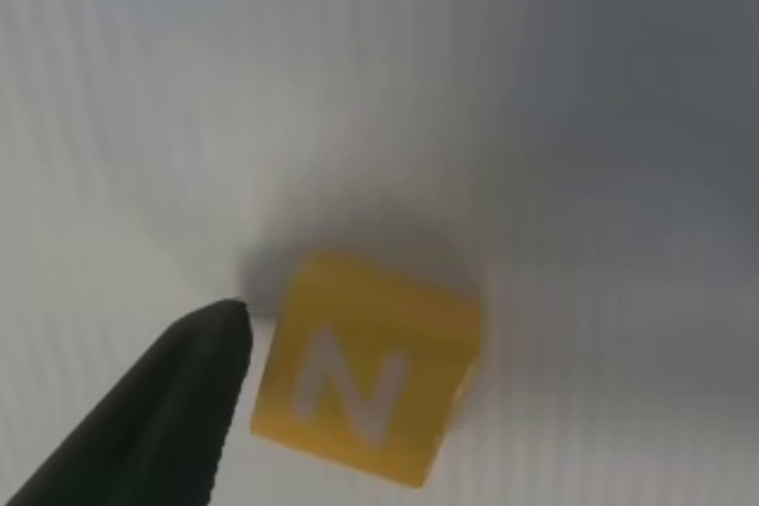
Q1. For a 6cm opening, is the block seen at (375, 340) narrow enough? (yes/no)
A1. yes

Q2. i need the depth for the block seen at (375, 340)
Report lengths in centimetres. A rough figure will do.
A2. 11cm

